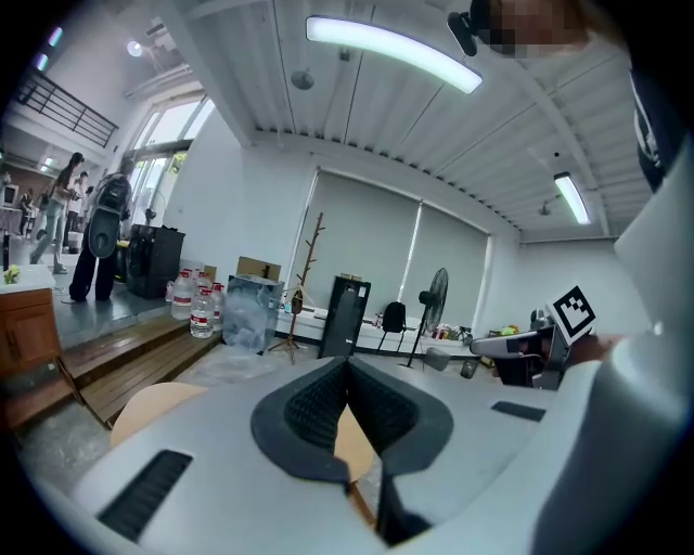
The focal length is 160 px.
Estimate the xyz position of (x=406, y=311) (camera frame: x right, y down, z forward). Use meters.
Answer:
(1.026, 0.594, 2.662)

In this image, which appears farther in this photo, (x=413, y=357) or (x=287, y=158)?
(x=413, y=357)

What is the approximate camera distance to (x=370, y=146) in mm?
2025

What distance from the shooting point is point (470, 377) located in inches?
78.41

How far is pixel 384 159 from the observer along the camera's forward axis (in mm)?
2149

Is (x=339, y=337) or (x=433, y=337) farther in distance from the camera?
(x=433, y=337)

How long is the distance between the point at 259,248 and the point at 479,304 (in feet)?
13.507

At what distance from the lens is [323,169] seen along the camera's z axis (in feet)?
7.566

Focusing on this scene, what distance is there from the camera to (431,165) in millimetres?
2034

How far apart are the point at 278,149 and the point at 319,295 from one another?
2356 mm

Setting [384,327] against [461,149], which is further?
[384,327]

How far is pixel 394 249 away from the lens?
2.563 meters

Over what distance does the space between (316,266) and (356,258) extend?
61.6 centimetres

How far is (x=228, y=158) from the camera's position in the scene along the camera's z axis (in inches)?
75.79

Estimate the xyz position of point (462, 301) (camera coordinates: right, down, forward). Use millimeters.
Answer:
(2281, 492, 2798)

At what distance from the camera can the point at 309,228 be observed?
7.729 feet

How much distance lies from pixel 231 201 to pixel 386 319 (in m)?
2.941
